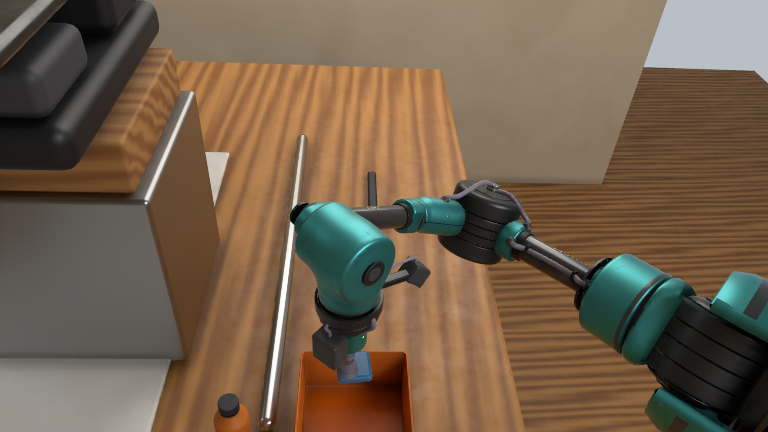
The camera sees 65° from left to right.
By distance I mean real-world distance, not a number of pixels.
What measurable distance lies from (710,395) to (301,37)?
202.9 cm

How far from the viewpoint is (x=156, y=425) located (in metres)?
0.906

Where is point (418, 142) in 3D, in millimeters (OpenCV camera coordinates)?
(88, -188, 1537)

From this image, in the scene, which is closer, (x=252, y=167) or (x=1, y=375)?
(x=1, y=375)

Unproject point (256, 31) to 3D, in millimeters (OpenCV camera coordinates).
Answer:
(-484, -701, 2285)

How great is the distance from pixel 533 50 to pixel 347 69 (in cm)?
91.4

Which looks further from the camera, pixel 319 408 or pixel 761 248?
pixel 761 248

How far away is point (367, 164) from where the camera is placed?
145.2 cm

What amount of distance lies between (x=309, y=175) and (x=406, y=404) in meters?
0.674

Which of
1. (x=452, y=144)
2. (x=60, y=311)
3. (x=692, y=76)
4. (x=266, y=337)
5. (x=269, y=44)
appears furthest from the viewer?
(x=692, y=76)

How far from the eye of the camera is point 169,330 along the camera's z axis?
93.8 cm

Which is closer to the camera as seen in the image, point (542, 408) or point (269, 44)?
point (542, 408)

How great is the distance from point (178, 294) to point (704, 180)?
8.927 ft

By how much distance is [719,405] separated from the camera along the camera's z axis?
22.89 inches

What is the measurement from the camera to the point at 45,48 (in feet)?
2.190

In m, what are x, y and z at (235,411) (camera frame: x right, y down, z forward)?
(-0.199, 0.262, 0.807)

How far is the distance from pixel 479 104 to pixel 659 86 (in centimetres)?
169.8

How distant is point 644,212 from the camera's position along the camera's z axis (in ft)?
8.778

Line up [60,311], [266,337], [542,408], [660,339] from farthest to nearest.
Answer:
1. [542,408]
2. [266,337]
3. [60,311]
4. [660,339]

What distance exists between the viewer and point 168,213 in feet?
2.824

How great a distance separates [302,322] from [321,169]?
465 mm

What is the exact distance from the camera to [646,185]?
9.296 ft

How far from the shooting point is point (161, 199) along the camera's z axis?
0.828 m
